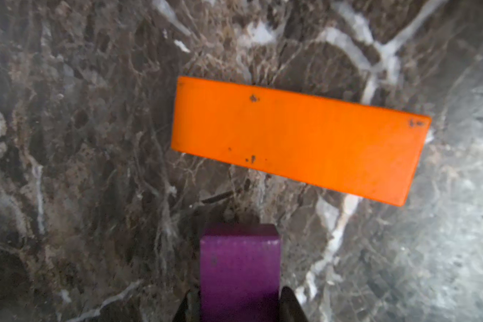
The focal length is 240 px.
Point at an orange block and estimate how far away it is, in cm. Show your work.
Location: (330, 143)
Opposite edges: (174, 112), (417, 162)
Span in pixels = sqrt((417 - 174)^2 + (162 - 112)^2) = 248 px
Actual span: about 8.7 cm
Distance from the camera = focal length * actual span / span in pixels = 240 * 8.7 / 248 = 8.4 cm
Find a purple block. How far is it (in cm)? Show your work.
Location: (241, 250)
Opposite edges: (201, 304), (278, 304)
Span in pixels = 278 - 201 = 77 px
Actual span: about 2.7 cm
Distance from the camera = focal length * actual span / span in pixels = 240 * 2.7 / 77 = 8.4 cm
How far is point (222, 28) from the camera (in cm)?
10.3
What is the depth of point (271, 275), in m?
0.085
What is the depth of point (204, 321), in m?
0.086
